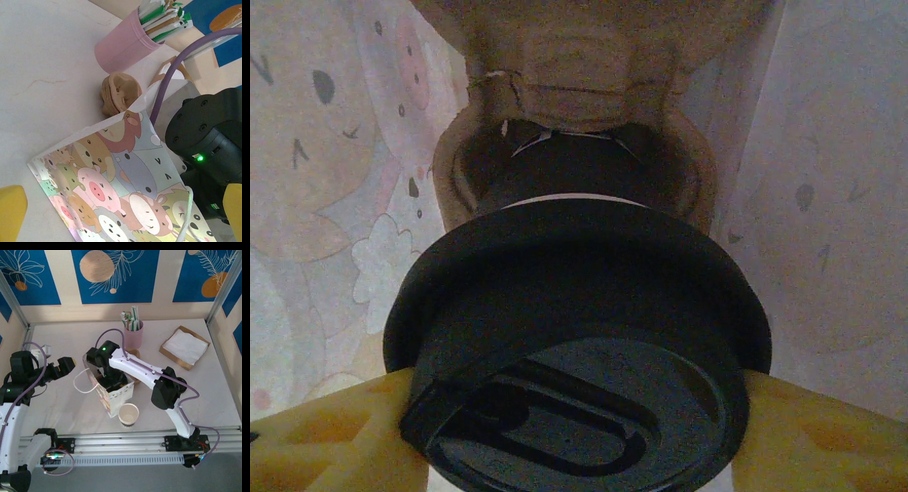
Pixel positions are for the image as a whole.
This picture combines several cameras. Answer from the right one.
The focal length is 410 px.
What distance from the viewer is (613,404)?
0.075 meters

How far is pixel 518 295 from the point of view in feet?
0.232

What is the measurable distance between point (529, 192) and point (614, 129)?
57mm

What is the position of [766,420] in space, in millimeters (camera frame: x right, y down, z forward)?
(35, 32, 75)

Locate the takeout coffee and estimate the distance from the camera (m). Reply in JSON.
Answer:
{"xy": [579, 348], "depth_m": 0.068}

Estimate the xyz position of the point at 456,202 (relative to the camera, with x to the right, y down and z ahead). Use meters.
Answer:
(-0.043, -0.016, 0.145)

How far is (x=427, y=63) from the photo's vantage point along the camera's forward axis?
0.167 metres

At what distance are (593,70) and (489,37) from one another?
0.108 feet

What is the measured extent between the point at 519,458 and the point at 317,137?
169 mm

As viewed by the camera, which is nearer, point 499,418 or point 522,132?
point 499,418

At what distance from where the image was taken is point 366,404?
73mm

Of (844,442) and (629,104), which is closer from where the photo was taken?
(844,442)

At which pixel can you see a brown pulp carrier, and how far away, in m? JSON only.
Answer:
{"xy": [558, 82], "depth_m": 0.126}

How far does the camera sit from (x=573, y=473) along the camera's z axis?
87 mm

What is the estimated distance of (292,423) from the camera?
0.068m

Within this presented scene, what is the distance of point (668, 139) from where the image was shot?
138 millimetres

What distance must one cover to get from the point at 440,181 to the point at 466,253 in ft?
0.241

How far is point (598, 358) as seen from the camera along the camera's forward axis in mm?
69
